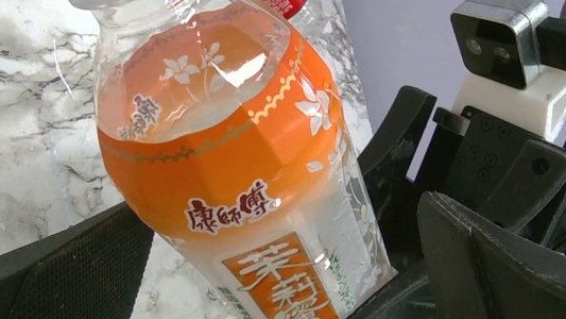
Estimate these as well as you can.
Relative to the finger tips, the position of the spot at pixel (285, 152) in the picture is higher.
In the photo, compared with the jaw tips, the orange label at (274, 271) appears lower.
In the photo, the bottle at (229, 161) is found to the left of the gripper.
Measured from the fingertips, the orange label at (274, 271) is 0.02 metres away.
